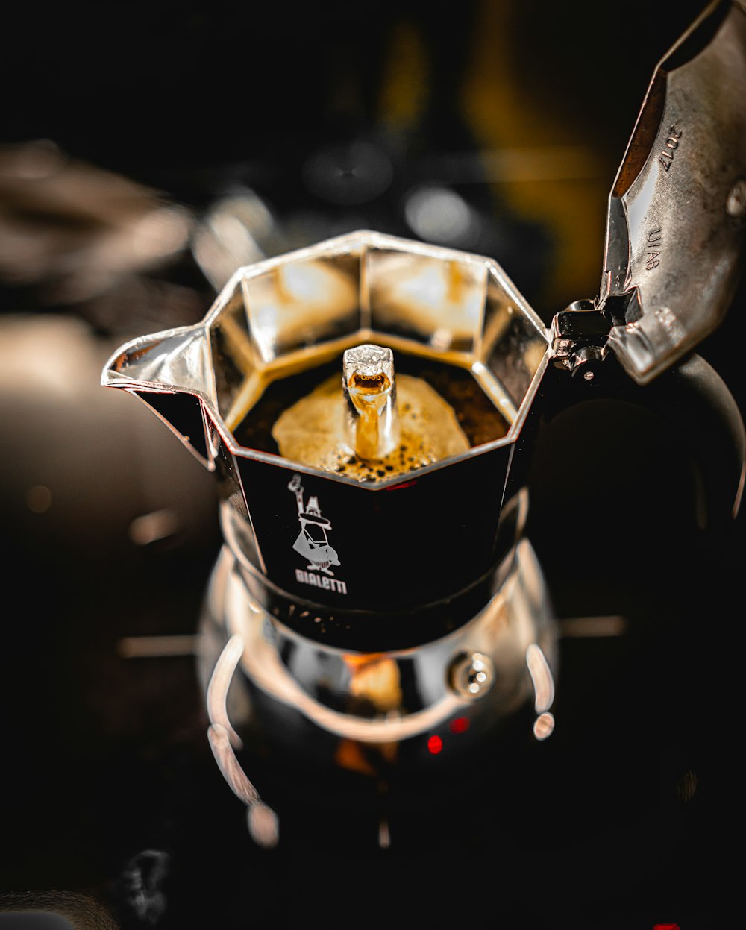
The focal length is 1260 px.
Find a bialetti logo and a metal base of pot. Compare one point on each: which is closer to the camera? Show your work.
Bialetti logo: at (315, 543), depth ≈ 28.6 cm
Metal base of pot: at (372, 687), depth ≈ 32.1 cm
Comparison: 28.6 < 32.1
Closer to the camera: bialetti logo
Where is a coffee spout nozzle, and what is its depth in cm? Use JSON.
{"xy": [370, 401], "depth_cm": 29.3}
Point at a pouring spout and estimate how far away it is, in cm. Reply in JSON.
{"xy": [170, 380], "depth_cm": 29.1}
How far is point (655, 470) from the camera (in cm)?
43.3
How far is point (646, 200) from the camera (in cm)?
27.7
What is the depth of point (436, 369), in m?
0.33
